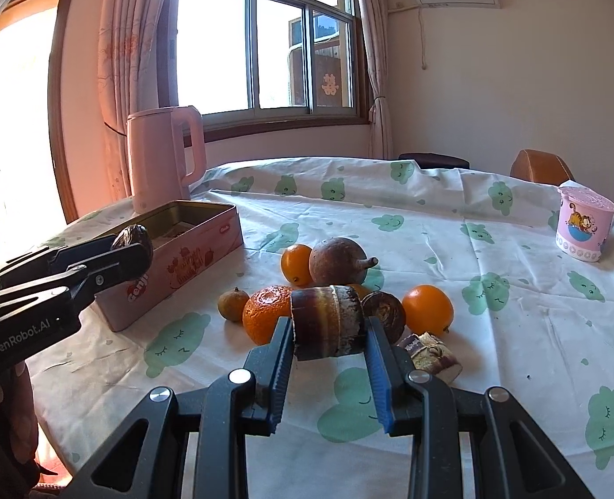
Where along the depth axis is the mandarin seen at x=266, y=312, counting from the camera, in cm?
About 16.6 centimeters from the camera.
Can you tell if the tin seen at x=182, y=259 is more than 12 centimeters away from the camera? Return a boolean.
True
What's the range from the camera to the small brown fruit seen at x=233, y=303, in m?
Its depth is about 0.197 meters.
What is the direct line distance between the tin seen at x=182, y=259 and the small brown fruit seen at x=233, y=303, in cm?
9.5 centimeters or so.
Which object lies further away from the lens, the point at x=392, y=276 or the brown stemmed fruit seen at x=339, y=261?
The point at x=392, y=276 is further.
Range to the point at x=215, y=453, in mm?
Somewhere near 47 millimeters.
